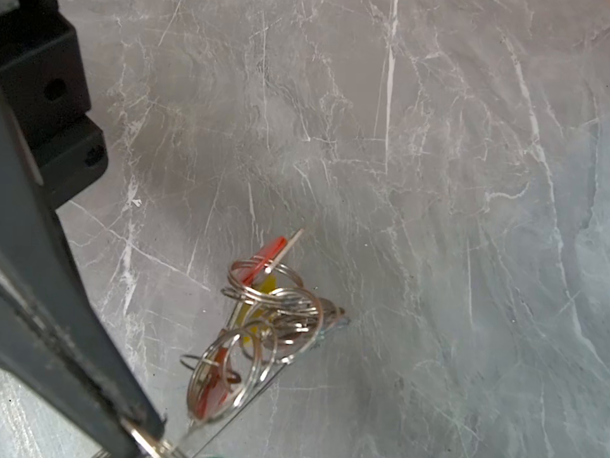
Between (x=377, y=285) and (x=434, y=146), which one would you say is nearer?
(x=377, y=285)

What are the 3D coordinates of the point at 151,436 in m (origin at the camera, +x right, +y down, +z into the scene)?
(-0.029, 0.036, 0.074)

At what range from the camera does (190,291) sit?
305 millimetres

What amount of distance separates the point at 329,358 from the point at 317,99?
8.44 inches

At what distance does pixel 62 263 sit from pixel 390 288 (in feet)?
0.924

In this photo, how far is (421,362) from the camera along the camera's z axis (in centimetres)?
31.1

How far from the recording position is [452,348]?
1.045ft

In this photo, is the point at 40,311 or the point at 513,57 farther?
the point at 513,57

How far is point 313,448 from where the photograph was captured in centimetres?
27.6

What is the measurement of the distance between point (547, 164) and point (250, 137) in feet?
0.827

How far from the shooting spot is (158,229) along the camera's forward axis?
0.320 m

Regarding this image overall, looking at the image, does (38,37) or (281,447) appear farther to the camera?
(281,447)

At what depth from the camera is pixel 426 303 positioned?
330 millimetres

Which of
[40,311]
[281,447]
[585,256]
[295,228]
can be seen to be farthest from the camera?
[585,256]

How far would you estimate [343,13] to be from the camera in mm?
444

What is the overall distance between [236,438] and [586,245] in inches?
11.95

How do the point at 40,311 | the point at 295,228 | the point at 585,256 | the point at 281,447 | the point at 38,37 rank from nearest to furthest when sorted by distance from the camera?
the point at 40,311 < the point at 38,37 < the point at 281,447 < the point at 295,228 < the point at 585,256

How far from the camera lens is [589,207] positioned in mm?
387

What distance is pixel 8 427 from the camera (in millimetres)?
248

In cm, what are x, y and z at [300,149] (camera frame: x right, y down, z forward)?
(-0.7, -6.3, 37.0)

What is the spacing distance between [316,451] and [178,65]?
325 mm

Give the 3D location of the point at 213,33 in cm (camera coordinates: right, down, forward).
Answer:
(-9.1, -17.6, 41.1)

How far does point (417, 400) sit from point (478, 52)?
314mm
